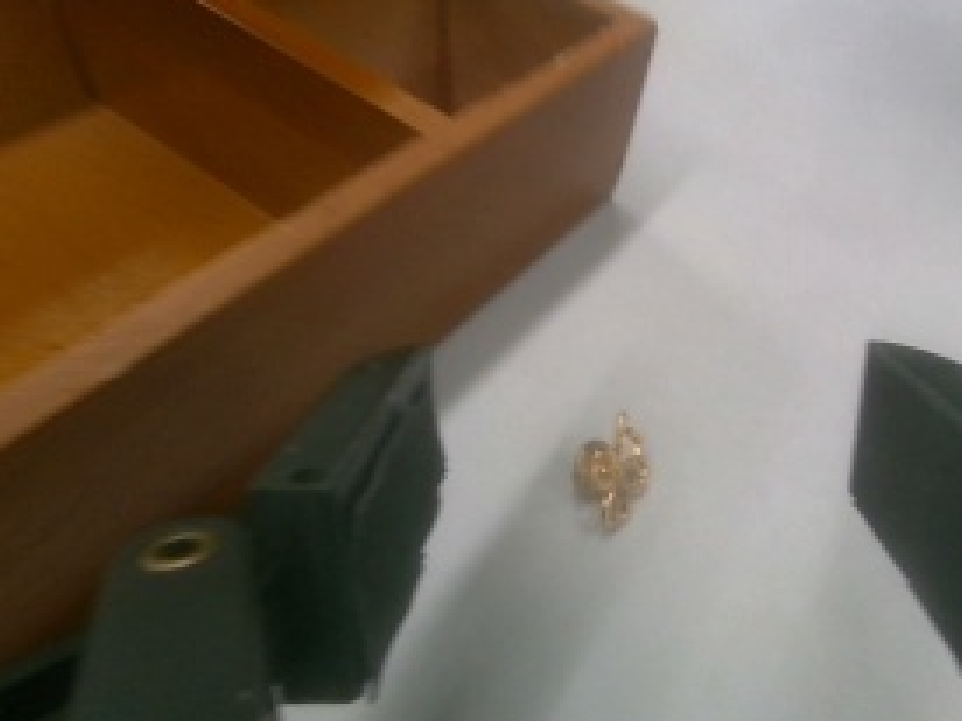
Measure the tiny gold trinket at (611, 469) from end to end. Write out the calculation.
Physical span ≈ 1.4 cm
Opposite edges: (590, 443), (636, 500)
Span in the image = sqrt((636 - 590)^2 + (500 - 443)^2) = 73 px
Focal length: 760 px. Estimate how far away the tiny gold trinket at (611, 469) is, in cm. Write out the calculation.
Depth = focal length * physical span / span in the image = 760 * 1.4 / 73 = 14.6 cm
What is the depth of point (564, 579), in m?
0.14
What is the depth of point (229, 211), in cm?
17.8
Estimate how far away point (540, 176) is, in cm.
16.1
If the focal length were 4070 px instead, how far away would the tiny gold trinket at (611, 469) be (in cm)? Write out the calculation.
Depth = focal length * physical span / span in the image = 4070 * 1.4 / 73 = 78.1 cm
